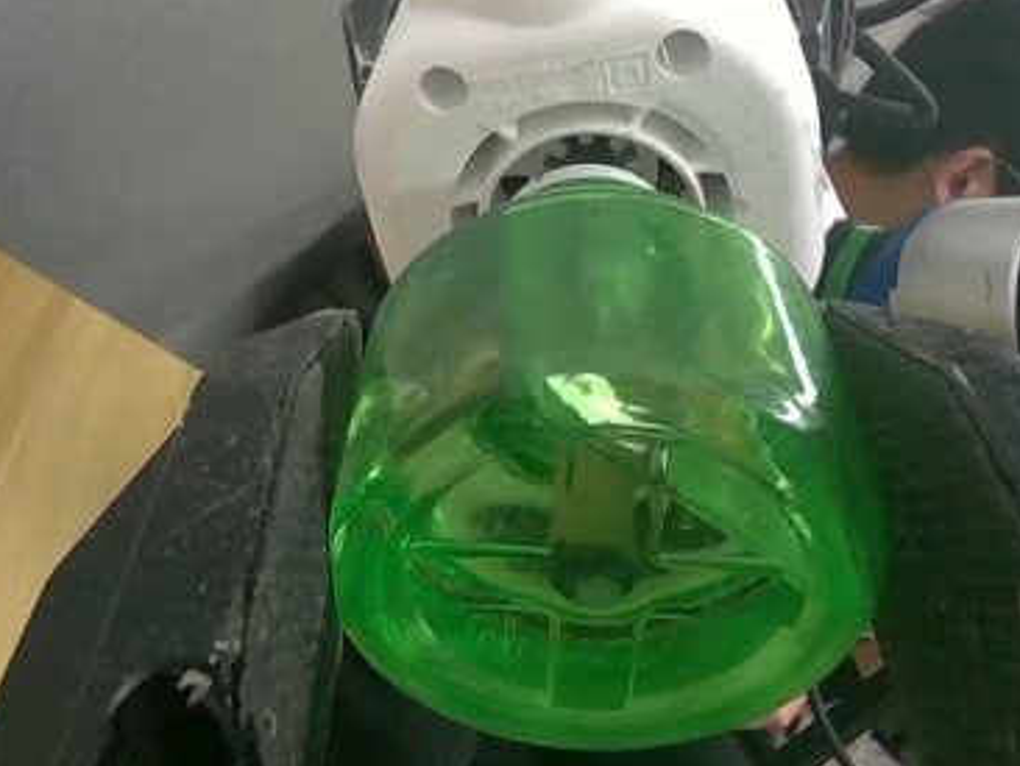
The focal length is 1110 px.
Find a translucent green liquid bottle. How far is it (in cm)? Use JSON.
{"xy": [606, 525], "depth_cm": 8.5}
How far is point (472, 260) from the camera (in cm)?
10.1
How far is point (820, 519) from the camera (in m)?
0.079
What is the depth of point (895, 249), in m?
0.360
